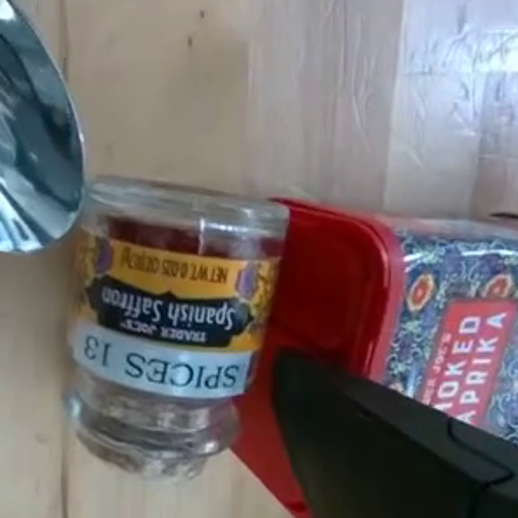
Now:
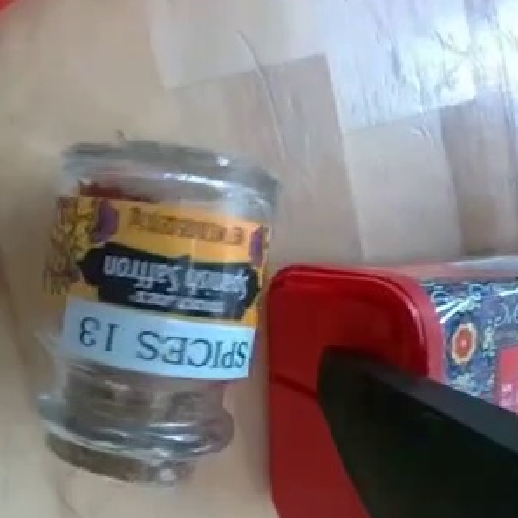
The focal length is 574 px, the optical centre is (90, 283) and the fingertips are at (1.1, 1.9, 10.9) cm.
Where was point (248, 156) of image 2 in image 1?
[311, 63]
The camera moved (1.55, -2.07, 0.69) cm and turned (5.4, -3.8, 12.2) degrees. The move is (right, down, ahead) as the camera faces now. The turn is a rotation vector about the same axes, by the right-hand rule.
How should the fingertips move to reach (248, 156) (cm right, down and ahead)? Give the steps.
Same point in image 1: (311, 63)
Lens distortion: small
Without the rotation = (311, 63) rotated by (-5.4, 3.8, -12.2) degrees = (301, 73)
Shift in y = 73 - 156 = -83 px
Pixels from centre = 73 - 283 = -210 px
Depth = (focal length * move down - pixels from centre * move ahead) / shift = (574 * (-2.07) - (-210) * 0.69) / (-83) = (-1188.18 - (-144.9)) / (-83) = -1043.28 / (-83) = 12.6 cm
Right of the camera = (x - centre x) * depth / focal length = (248 - 90) * 12.6 / 574 = 3.5 cm
Down from the camera = (y - centre y) * depth / focal length = (156 - 283) * 12.6 / 574 = -2.8 cm
Offset = (right, down, depth) - fingertips = (3.5, -2.8, 12.6) - (1.1, 1.9, 10.9) = (2.4, -4.7, 1.7) cm
If I closed now, would that point be between the fingertips? no
